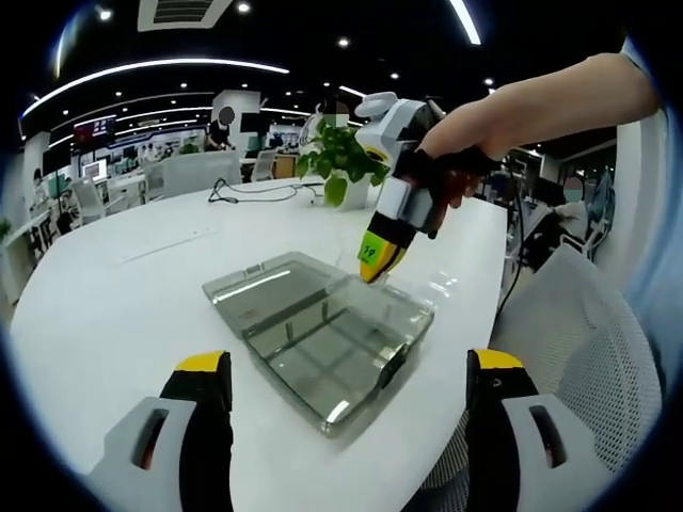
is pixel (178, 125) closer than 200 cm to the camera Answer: no
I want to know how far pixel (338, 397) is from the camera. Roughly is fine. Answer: roughly 17 cm
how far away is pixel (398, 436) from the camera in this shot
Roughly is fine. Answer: roughly 14 cm
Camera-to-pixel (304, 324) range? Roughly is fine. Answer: roughly 24 cm
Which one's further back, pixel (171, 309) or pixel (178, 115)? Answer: pixel (178, 115)
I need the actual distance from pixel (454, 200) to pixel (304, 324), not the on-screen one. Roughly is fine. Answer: roughly 20 cm
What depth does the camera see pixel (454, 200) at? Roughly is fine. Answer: roughly 20 cm
